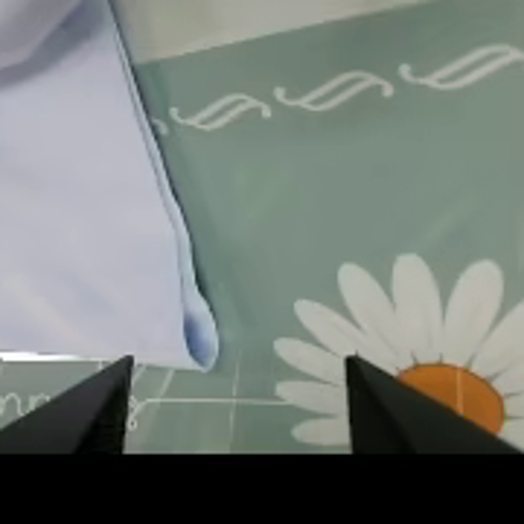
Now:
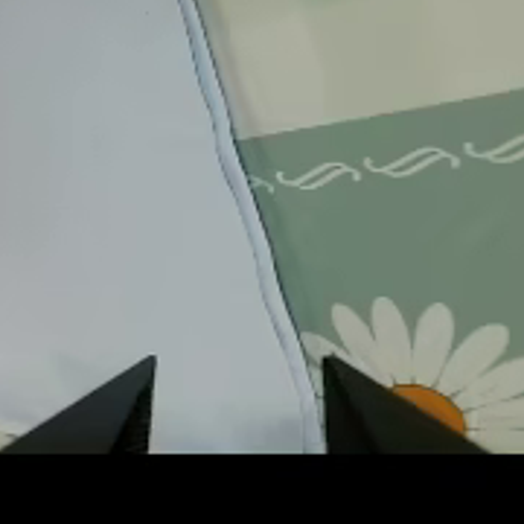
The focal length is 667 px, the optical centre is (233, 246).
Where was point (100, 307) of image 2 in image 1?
[41, 276]
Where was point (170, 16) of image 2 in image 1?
out of view
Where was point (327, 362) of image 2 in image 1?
on the gripper
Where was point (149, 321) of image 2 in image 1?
[104, 293]
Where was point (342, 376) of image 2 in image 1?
on the gripper
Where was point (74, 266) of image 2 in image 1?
[5, 224]
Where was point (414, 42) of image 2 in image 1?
out of view
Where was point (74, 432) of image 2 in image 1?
on the gripper
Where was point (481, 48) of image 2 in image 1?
out of view
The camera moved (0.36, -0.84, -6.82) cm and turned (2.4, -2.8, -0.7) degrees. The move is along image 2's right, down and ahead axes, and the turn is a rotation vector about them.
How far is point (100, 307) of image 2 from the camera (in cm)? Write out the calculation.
In image 1: (41, 276)
Lens distortion: small
Without the rotation = (41, 276) rotated by (-2.4, 2.8, 0.7) degrees = (75, 301)
Disparity in x = 75 - 100 = -25 px
Pixels from centre = 75 - 233 = -158 px
Depth = (focal length × move right - pixels from centre × move ahead) / disparity = (667 × 0.36 - (-158) × (-6.82)) / (-25) = (240.12 - 1077.56) / (-25) = -837.44 / (-25) = 33.5 cm
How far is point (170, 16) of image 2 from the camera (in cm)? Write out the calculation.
In image 1: out of view, so can't triangulate
Depth by eye ≈ 24.9 cm
